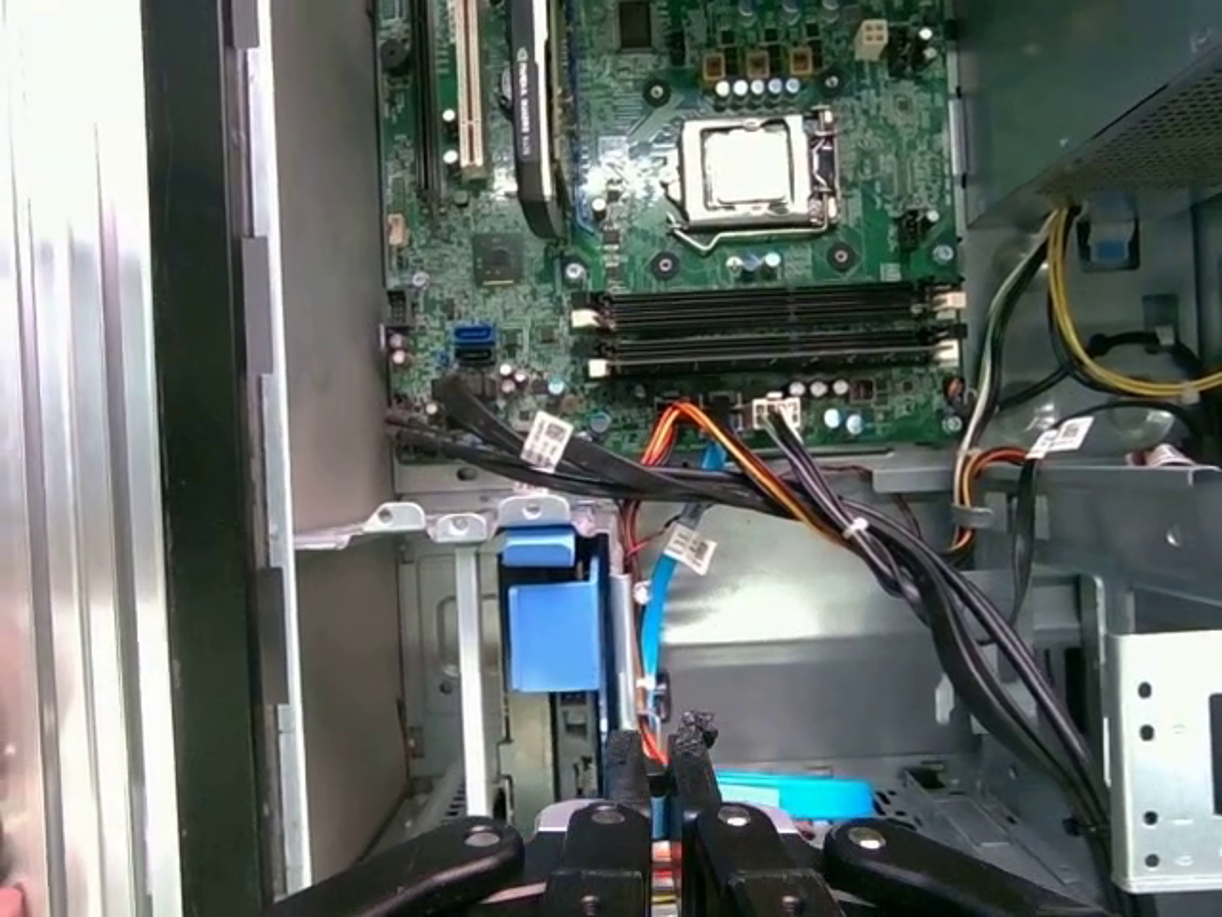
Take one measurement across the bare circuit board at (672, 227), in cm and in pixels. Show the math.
Actual span ≈ 24.3 cm
Edge pixels: (386, 227), (955, 227)
Span in pixels = 955 - 386 = 569 px
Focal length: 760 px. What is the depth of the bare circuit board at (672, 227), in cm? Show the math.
Depth = focal length · actual span / span in pixels = 760 · 24.3 / 569 = 32.5 cm
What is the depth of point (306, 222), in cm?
23.9
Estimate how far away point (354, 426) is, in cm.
27.7
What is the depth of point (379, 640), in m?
0.30
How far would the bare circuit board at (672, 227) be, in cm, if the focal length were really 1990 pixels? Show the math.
Depth = focal length · actual span / span in pixels = 1990 · 24.3 / 569 = 85.0 cm
